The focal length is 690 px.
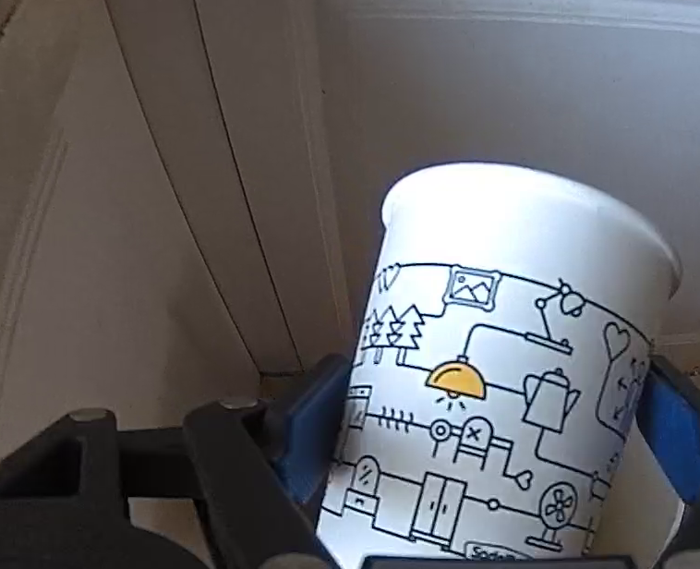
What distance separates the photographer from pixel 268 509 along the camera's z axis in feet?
0.250

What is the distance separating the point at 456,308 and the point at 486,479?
0.029m

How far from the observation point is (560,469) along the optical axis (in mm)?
111

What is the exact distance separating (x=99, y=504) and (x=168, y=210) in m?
0.494

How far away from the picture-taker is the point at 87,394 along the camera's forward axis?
38.8 centimetres

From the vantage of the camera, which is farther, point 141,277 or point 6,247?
point 141,277

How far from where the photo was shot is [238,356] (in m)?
0.790

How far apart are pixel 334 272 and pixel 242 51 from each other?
291mm

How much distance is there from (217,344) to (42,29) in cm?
51.2

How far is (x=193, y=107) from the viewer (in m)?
0.474

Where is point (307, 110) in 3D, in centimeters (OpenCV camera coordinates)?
(-3.2, -12.0, 47.5)

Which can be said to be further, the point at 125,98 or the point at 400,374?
the point at 125,98

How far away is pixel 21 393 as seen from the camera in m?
0.311

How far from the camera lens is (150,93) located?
461mm

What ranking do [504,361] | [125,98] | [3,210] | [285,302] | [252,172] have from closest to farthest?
[504,361] → [3,210] → [125,98] → [252,172] → [285,302]

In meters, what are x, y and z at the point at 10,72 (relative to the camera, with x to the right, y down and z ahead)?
(-0.113, -0.063, 0.197)

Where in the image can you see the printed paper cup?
[506, 371]

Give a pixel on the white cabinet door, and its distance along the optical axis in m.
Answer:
(598, 140), 0.485 m

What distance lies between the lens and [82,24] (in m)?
0.246
